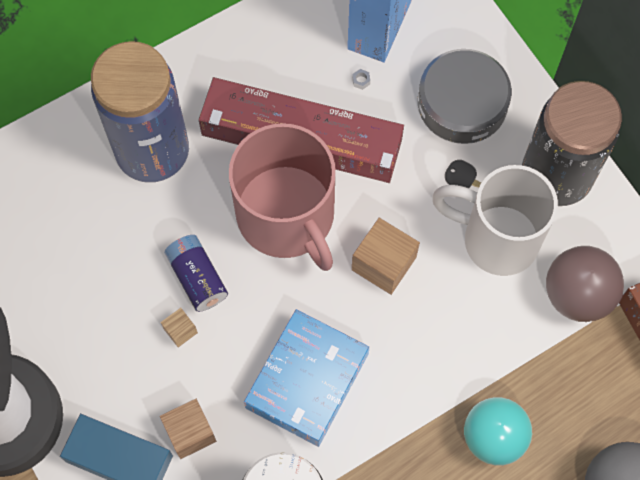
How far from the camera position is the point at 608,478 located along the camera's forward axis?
1032 mm

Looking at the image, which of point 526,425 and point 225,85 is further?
point 225,85

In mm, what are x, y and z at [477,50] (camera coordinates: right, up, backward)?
(147, 176, -1198)

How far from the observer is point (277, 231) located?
1097mm

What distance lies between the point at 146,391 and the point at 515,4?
1.411 m

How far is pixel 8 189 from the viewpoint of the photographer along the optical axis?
1.184m

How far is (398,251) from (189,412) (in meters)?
0.226

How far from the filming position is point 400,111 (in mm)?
1211

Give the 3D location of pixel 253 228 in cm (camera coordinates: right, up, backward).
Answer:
(-5.7, 1.0, -111.2)

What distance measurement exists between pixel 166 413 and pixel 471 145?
0.377 meters

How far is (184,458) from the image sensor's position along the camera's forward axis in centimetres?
110.1

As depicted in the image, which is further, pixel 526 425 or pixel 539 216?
pixel 539 216

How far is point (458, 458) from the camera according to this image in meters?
1.102

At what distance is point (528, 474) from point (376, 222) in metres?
0.252

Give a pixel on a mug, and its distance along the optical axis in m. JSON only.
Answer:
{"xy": [284, 189], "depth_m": 1.180}

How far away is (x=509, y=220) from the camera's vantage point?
3.837 feet

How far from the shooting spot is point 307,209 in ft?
3.849
